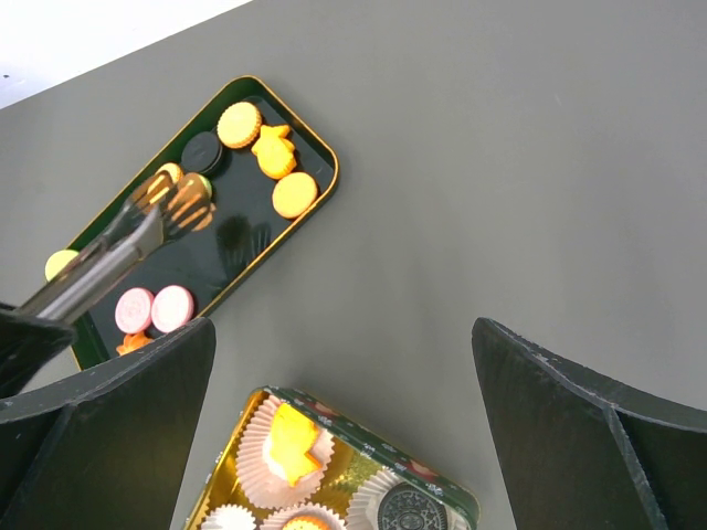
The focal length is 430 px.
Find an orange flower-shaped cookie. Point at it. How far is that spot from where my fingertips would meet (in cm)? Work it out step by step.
Where the fingertips would meet: at (342, 327), depth ~ 14.9 cm
Orange flower-shaped cookie: at (273, 149), depth ~ 40.2 cm
Forward = object depth - fingertip depth = 40.2 - 14.9 = 25.3 cm
Right of the fingertips ~ -7.1 cm
Down from the fingertips ~ -13.1 cm
Distance = sqrt(forward**2 + right**2 + down**2) = sqrt(25.3**2 + (-7.1)**2 + (-13.1)**2) = 29.4 cm
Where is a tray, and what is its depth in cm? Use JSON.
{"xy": [214, 258], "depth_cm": 41.3}
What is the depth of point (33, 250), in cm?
51.0
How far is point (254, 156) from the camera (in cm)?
42.8
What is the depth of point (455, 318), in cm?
32.4
